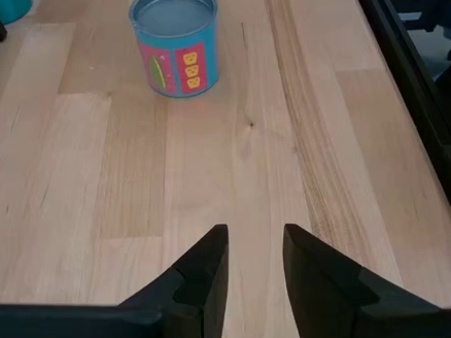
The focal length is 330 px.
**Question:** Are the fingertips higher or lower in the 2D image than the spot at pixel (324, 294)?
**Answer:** Higher

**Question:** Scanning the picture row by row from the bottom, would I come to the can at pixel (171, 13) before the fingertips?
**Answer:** No

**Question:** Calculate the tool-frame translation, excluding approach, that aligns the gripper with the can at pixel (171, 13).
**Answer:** Left by 4.9 cm, then up by 8.6 cm

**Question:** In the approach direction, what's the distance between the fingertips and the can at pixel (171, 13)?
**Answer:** 17.4 cm

